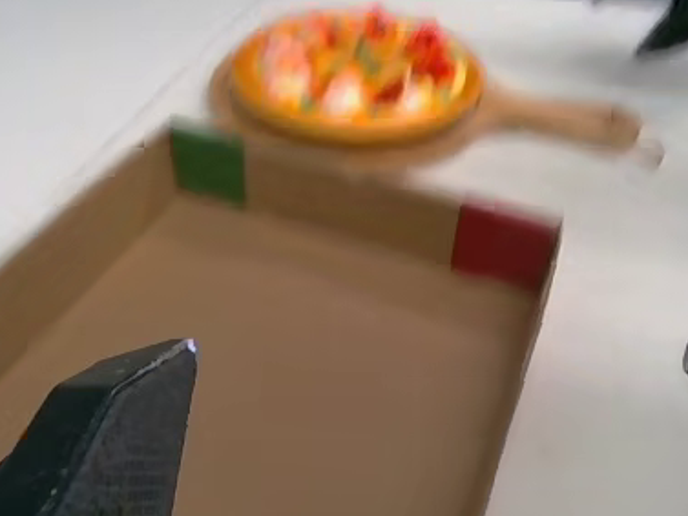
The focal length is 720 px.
1. Please verify whether the lens is less than 71cm from point <135, 281>. Format: JSON
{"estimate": true}
2. For this image, determine the depth of point <276, 268>. Measure in centimetres. Format: JSON
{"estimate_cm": 36.2}
3. Checking: how far is point <84, 296> from my camera right now in centimetres? Format: JSON
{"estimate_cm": 34.6}
4. If I'm looking through this camera, how far away is point <522, 183> in centimetres? Format: JSON
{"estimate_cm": 42.8}
